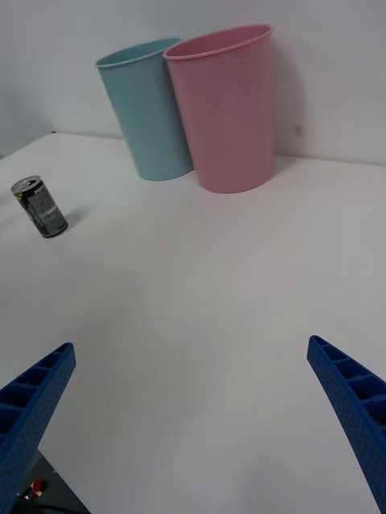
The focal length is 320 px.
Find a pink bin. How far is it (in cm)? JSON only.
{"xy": [224, 93], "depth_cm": 44.8}
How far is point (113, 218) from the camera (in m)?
0.586
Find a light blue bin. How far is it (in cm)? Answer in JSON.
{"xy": [140, 88], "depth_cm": 53.5}
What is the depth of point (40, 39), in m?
0.838
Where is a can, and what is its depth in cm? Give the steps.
Location: (34, 195)
Endpoints: (22, 179), (59, 234)
Span in pixels = √((59 − 22)² + (234 − 179)²) = 66 px
Actual span ≈ 11.2 cm
Depth = focal length × actual span ÷ span in pixels = 320 × 11.2 ÷ 66 = 54.3 cm
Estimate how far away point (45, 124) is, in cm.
111.3
